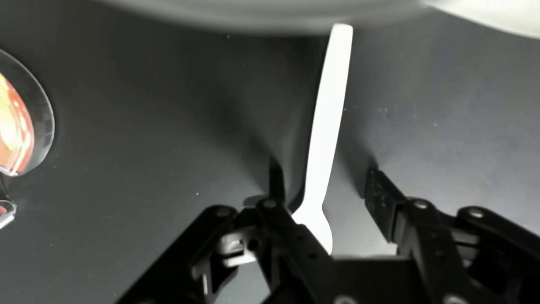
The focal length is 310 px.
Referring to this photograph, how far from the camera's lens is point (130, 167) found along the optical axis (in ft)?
0.541

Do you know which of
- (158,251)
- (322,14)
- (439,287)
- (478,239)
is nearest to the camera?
(439,287)

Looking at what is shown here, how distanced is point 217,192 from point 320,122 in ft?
0.223

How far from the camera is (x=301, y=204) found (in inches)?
6.82

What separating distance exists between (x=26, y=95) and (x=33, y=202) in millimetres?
66

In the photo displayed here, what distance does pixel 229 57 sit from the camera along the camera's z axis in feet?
0.478

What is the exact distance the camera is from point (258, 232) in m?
0.117

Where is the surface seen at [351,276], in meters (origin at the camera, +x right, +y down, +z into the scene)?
(0.021, 0.033, 0.083)

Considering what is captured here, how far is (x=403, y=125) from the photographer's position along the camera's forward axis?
0.520 ft

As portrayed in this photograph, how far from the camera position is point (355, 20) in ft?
0.462

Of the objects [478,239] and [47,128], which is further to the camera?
[47,128]

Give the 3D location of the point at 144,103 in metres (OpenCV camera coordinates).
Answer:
(-0.063, -0.025, 0.153)

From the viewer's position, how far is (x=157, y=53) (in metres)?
0.145

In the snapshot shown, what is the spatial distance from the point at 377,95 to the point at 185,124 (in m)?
0.097

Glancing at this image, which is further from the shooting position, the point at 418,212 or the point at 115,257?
the point at 115,257

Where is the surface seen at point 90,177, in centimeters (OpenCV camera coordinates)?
(-9.7, 1.3, 16.7)

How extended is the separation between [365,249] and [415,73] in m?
0.103

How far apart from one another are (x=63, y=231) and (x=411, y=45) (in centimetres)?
21.1

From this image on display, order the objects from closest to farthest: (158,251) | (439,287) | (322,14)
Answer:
(439,287) → (322,14) → (158,251)

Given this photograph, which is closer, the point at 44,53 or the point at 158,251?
the point at 44,53

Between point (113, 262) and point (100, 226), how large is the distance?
26 millimetres

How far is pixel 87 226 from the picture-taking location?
6.98 inches

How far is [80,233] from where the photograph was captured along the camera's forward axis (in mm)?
179
